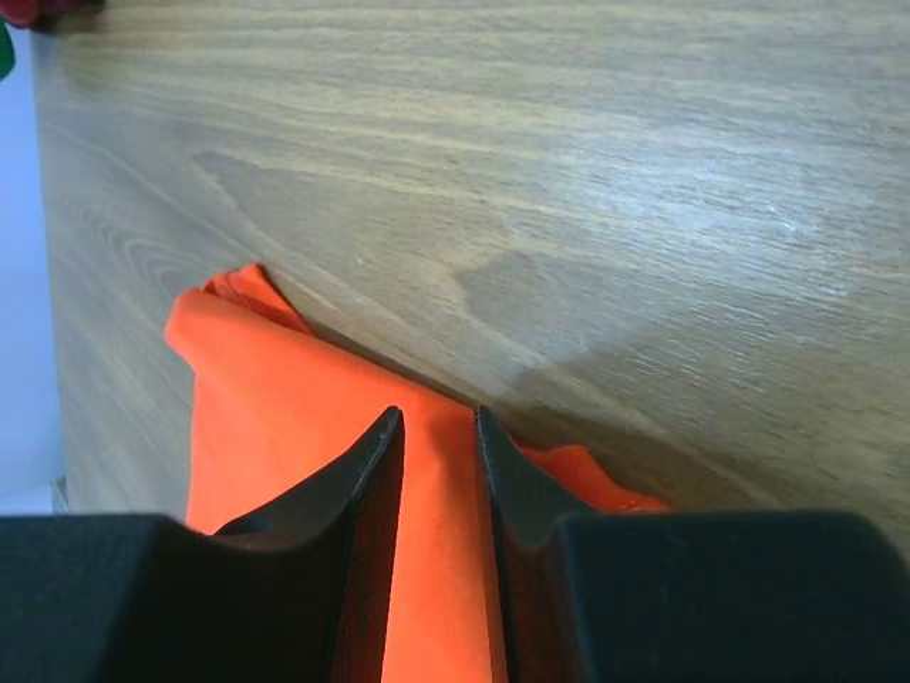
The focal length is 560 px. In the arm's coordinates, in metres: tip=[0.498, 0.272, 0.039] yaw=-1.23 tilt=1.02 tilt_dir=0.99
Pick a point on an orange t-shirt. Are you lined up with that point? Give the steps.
Orange t-shirt: at (285, 413)
Where the gripper would land if lowered straight down: (484, 405)
Gap right in the image ≈ -0.089 m
Gap up in the image ≈ -0.015 m
Image right, in the arm's axes = (cos(yaw), sin(yaw)) = (cos(-1.23), sin(-1.23)) = (0.334, -0.942)
Image up, in the arm's axes = (-sin(yaw), cos(yaw)) = (0.942, 0.334)
Move = gap right * image right + gap up * image up = -0.089 * (0.334, -0.942) + (-0.015) * (0.942, 0.334) = (-0.044, 0.079) m
Target = tip + move = (0.498, 0.272) + (-0.044, 0.079) = (0.454, 0.351) m
Length of the move = sqrt((-0.044)^2 + 0.079^2) = 0.090 m
Lined up (within 0.02 m)? 0.090 >= 0.02, so no
